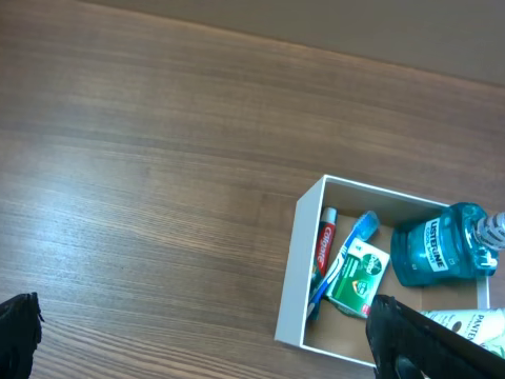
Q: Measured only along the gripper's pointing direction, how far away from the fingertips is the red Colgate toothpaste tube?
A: It's 12.6 inches.
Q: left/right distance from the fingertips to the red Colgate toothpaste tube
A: I'd say 6.3 inches right.
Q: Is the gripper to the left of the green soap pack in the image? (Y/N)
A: Y
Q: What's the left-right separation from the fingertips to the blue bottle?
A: About 10.0 inches right.
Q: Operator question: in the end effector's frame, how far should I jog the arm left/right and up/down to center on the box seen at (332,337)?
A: It's 6.2 inches right and 11.0 inches down in the gripper's frame.
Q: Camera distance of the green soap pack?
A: Maybe 16.3 inches.
